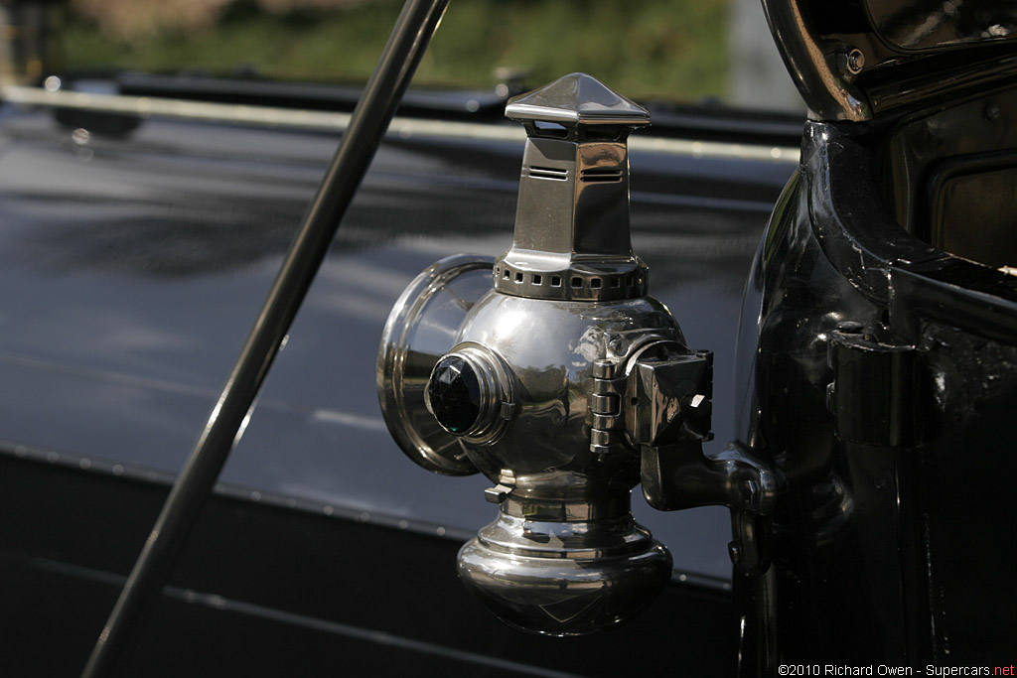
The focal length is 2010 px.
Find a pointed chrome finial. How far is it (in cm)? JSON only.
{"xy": [574, 196], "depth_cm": 106.1}
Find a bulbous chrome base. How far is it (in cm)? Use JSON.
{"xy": [564, 571], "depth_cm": 106.1}
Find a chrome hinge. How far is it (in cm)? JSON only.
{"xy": [606, 408], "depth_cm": 103.0}
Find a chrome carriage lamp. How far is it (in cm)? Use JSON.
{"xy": [560, 382], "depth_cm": 104.0}
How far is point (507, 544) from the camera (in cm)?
108.3
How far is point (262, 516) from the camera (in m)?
1.347
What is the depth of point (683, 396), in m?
1.027
